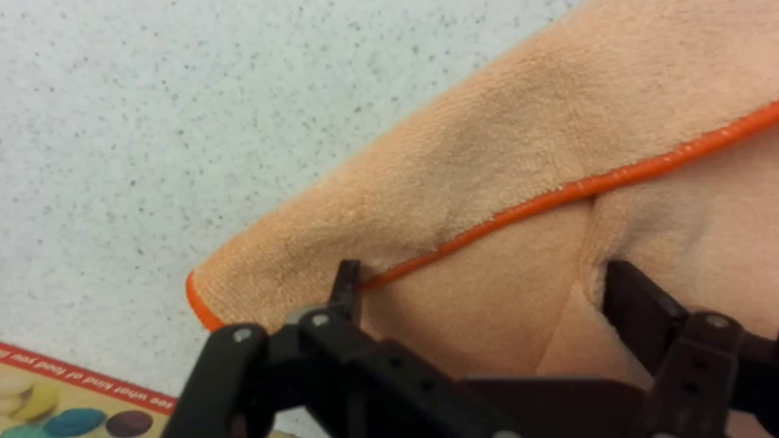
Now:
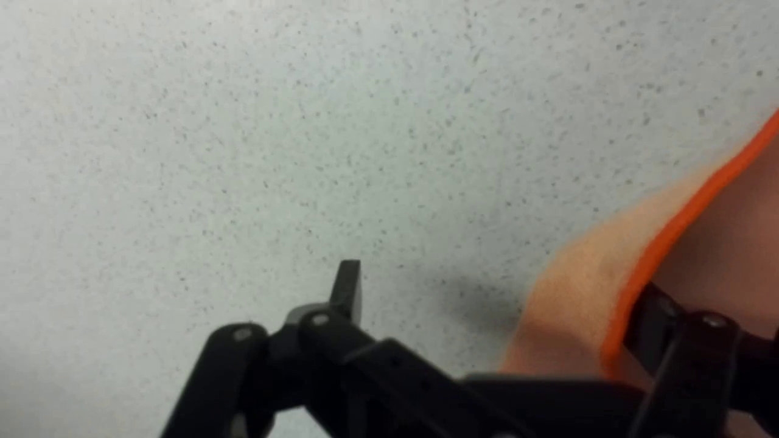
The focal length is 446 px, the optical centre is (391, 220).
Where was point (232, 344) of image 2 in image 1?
on the gripper
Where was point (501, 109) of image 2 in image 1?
out of view
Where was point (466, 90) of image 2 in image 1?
out of view
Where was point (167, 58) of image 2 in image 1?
out of view
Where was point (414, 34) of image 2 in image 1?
out of view
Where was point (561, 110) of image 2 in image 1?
out of view
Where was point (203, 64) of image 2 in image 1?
out of view
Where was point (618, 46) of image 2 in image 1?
out of view
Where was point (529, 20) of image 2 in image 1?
out of view
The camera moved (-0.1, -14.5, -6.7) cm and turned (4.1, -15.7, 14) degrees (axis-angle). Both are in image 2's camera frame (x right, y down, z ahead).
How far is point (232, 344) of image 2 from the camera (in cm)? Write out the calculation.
In image 1: it moves with the camera, so can't triangulate
Depth ≈ 10.4 cm
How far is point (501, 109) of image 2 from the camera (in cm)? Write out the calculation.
In image 1: out of view, so can't triangulate
Depth ≈ 18.1 cm
